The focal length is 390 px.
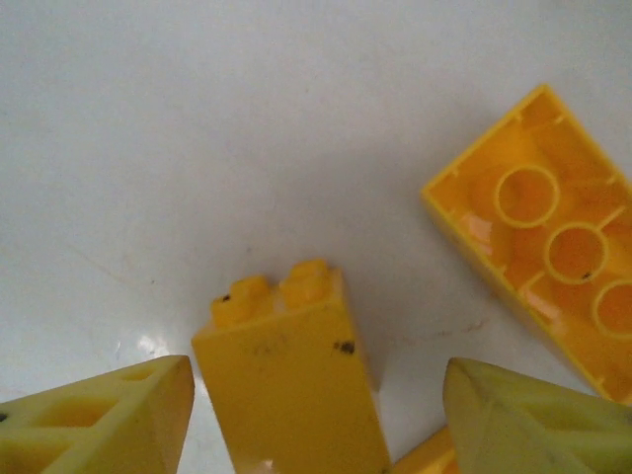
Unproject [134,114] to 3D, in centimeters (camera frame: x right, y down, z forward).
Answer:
(-4.8, -3.3, 10.3)

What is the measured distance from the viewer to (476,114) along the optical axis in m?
0.098

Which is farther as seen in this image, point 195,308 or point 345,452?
point 195,308

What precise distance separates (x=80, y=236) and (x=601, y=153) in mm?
128

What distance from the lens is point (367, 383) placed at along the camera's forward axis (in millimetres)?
77

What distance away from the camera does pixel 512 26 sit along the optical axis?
0.095m

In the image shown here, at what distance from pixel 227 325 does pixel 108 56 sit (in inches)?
3.11

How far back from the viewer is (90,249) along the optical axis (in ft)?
0.357

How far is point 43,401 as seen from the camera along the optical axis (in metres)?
0.069

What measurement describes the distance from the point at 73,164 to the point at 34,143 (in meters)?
0.012

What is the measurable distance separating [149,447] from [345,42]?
0.328 feet

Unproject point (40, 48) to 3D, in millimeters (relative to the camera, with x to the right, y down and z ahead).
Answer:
(-73, -50, 103)

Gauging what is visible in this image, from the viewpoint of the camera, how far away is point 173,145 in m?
0.104

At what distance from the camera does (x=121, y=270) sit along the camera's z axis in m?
0.109

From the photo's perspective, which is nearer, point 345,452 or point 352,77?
point 345,452

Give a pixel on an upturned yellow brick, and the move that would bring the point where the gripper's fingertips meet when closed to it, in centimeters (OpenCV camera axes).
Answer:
[543, 238], offset (4.7, -3.3, -1.3)

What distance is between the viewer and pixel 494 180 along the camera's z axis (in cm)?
7.9
